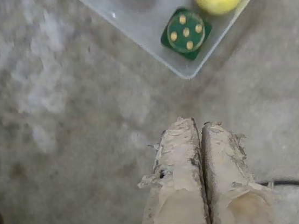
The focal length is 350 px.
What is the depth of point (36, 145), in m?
0.507
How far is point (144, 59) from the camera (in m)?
0.473
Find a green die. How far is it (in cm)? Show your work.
Position in the image: (186, 33)
Edges: (175, 51), (196, 13)
Apparent size = √((196 − 175)² + (51 − 13)²) = 43 px
Actual size ≈ 5.0 cm
Distance = focal length × actual size ÷ apparent size = 350 × 5.0 ÷ 43 = 40.7 cm
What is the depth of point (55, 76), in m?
0.484
